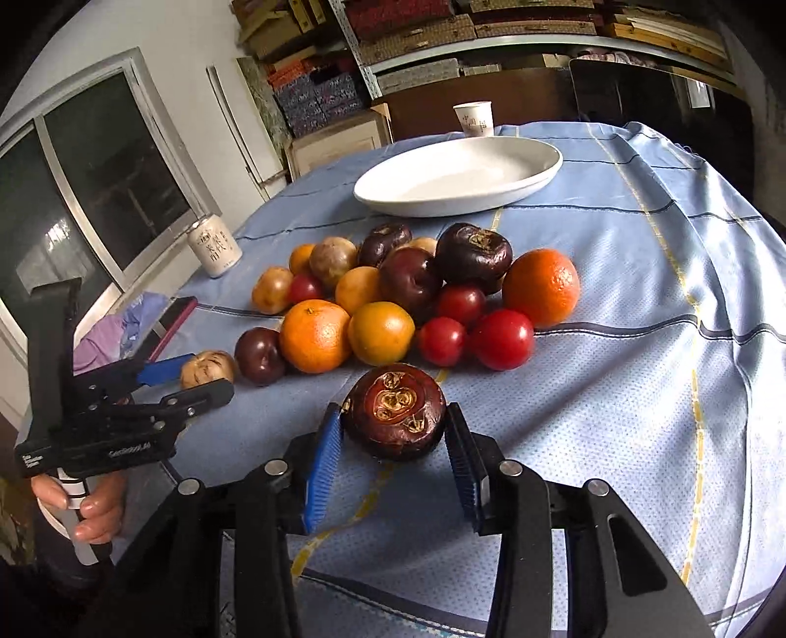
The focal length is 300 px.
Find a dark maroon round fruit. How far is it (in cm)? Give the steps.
Location: (391, 412)
Edges: (355, 385), (439, 440)
Size in the image = √((439 - 355)² + (440 - 385)²) = 100 px
Real size ≈ 3.9 cm
Distance from the camera = focal length · real size / size in the image = 300 · 3.9 / 100 = 11.7 cm
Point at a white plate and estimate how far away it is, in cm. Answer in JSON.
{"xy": [465, 175], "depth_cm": 34.4}
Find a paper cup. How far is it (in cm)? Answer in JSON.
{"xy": [476, 118], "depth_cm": 42.3}
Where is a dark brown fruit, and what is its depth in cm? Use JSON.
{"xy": [388, 235], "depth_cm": 22.1}
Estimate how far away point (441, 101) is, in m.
1.037
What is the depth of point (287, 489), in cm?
7.0
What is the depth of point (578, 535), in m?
0.053
